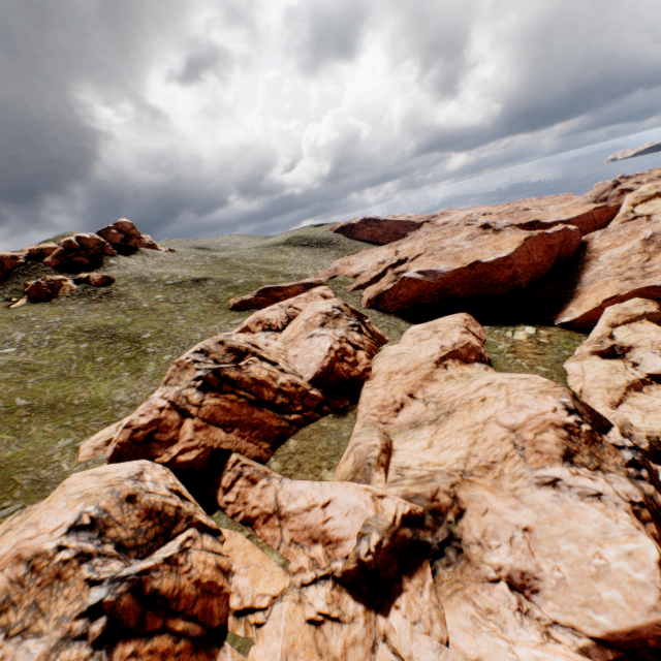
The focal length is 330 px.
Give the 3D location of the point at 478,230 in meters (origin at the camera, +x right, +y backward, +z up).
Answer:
(30.55, -68.12, 20.54)

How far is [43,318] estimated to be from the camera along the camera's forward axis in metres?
48.4

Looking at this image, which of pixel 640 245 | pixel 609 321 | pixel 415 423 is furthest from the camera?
pixel 640 245

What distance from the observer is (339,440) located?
90.3 feet

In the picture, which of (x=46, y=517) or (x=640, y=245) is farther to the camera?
(x=640, y=245)

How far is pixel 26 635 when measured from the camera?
12.2 meters

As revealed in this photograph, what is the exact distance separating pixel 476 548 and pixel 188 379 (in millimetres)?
23469

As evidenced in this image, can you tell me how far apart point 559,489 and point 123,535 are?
22750 mm

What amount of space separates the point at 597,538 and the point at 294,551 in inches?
613

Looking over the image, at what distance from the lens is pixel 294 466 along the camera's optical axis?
83.3 ft

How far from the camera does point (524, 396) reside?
23.1 m

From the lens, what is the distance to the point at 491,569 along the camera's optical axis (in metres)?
17.0

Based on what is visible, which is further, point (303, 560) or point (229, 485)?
point (229, 485)

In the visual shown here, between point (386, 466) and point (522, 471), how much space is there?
8.36 metres

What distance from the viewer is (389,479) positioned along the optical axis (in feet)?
72.6

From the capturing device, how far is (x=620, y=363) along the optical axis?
108ft

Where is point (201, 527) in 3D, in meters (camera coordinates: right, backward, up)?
(-7.42, -19.08, -11.36)

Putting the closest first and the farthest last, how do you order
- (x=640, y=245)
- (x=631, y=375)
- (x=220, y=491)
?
(x=220, y=491), (x=631, y=375), (x=640, y=245)

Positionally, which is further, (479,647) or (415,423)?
(415,423)

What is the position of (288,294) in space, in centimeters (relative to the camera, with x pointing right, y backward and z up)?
(-716, -5656, 610)

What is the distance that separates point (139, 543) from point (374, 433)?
52.6 feet

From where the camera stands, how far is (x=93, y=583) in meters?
13.7

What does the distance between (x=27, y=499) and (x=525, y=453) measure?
33.0 m
